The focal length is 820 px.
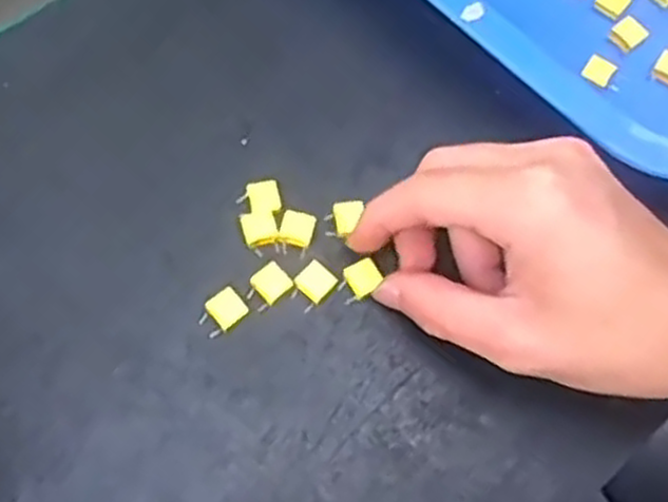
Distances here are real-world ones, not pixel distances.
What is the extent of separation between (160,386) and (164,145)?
0.347 ft

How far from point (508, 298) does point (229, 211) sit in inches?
4.79

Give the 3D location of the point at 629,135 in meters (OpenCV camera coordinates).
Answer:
(0.115, -0.045, 0.322)

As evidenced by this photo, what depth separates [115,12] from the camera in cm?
37.4

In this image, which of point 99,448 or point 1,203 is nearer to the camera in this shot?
point 99,448

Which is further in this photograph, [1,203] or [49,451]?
[1,203]

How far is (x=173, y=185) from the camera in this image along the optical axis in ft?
1.131

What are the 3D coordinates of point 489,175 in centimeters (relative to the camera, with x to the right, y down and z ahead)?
(5.3, -2.6, 28.2)

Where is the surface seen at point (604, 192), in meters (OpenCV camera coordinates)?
(0.091, -0.020, 0.278)

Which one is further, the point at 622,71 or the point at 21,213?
the point at 622,71

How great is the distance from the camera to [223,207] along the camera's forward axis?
0.342 metres

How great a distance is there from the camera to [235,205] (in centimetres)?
34.1

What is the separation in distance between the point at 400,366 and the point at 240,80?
147 mm

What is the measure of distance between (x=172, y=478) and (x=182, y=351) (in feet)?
0.155

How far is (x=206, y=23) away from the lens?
378 mm

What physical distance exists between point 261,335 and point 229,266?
0.032 m

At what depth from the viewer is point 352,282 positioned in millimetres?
332

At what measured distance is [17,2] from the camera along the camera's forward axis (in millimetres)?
373

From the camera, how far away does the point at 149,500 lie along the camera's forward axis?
0.977 feet

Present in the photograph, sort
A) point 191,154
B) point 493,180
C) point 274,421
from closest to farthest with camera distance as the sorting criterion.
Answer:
point 493,180
point 274,421
point 191,154

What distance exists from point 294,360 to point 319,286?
0.031 m

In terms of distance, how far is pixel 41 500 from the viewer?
0.965 ft

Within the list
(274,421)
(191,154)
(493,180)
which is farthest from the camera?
(191,154)
